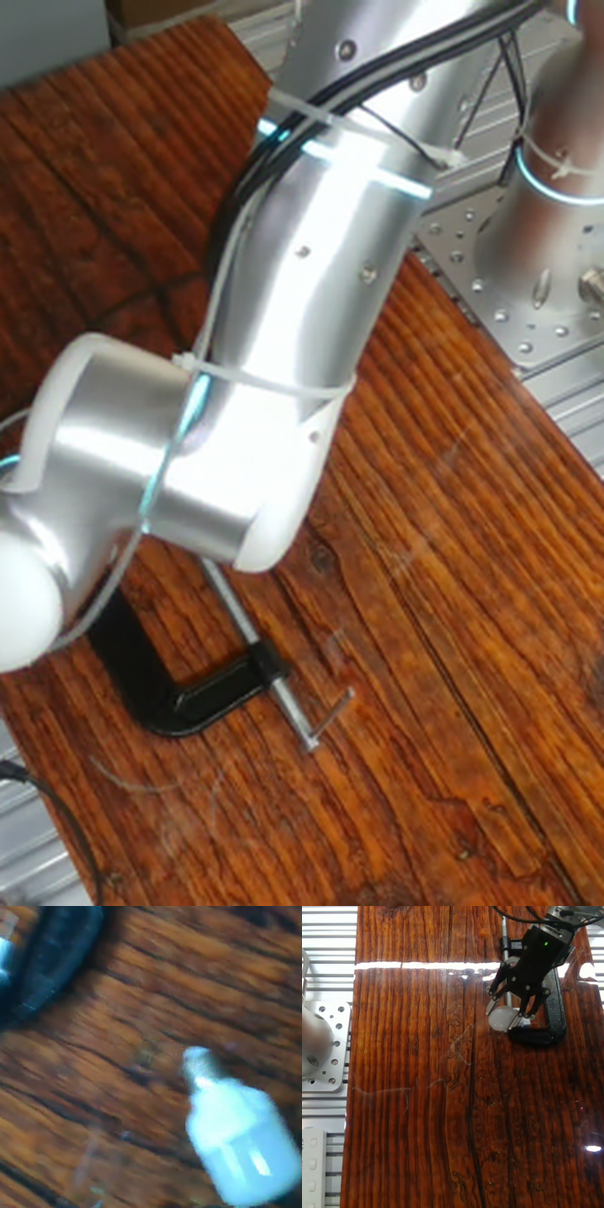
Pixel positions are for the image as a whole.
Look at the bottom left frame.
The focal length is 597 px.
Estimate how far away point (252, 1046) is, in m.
0.368
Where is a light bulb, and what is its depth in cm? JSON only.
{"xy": [241, 1138], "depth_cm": 32.0}
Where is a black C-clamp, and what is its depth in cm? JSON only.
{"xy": [63, 926], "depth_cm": 36.6}
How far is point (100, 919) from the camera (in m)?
0.364
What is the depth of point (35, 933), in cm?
36.8
